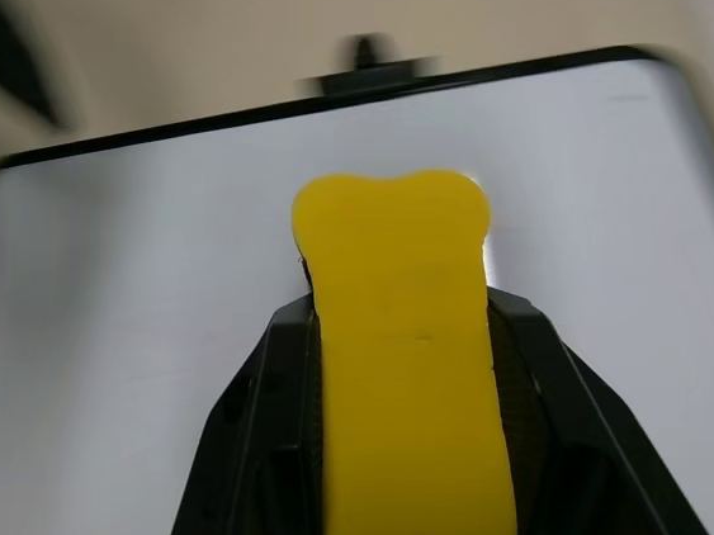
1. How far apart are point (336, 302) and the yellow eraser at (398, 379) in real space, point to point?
1.6 cm
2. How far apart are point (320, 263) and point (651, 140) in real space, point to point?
8.5 cm
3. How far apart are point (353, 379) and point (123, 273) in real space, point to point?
7.1 cm
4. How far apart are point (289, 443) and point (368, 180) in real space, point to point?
4.9 cm
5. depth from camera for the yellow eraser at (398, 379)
7.8 cm
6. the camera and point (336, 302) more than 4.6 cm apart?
yep
